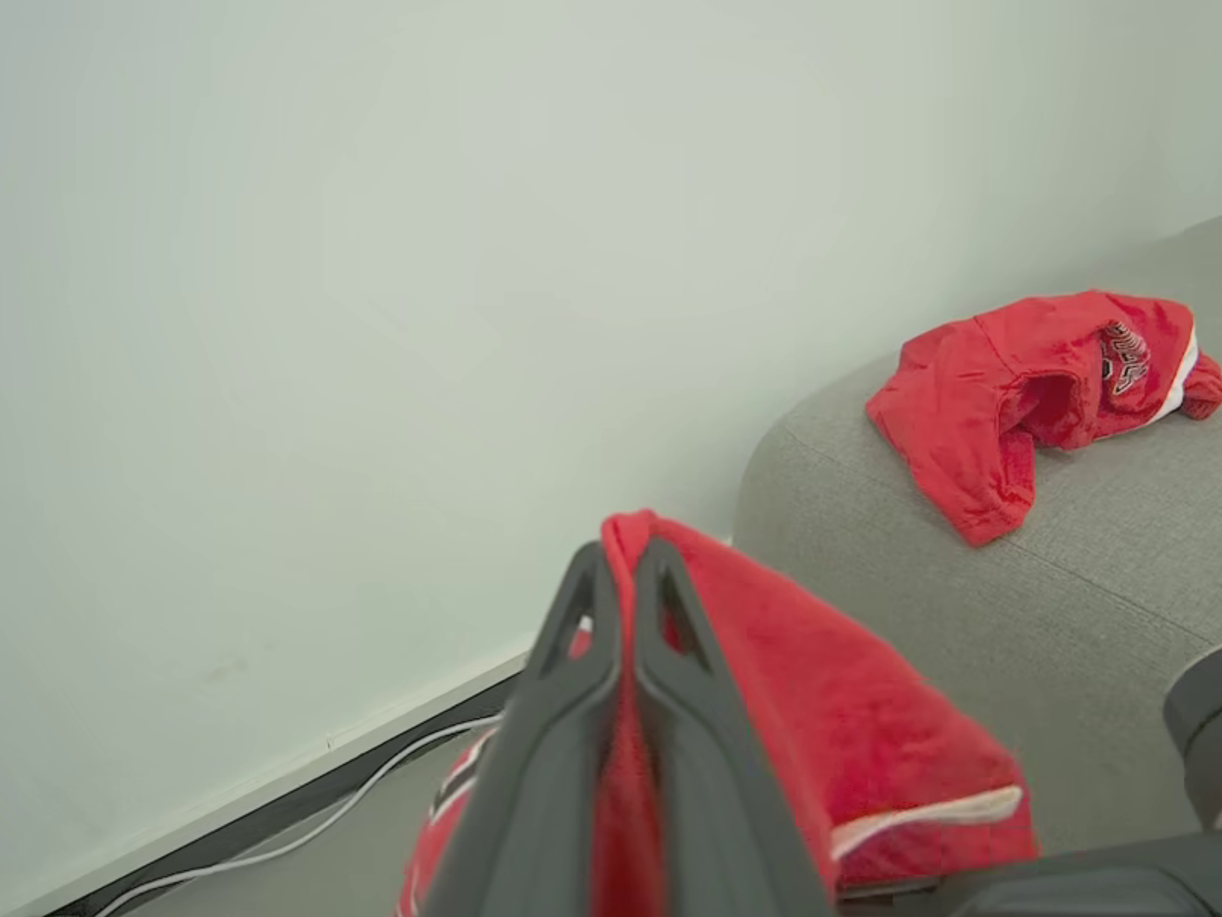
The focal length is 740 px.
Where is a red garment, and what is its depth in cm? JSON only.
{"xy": [1063, 369], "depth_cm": 41.9}
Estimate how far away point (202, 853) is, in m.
0.622
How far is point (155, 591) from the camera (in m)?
0.524
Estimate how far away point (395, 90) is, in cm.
47.2
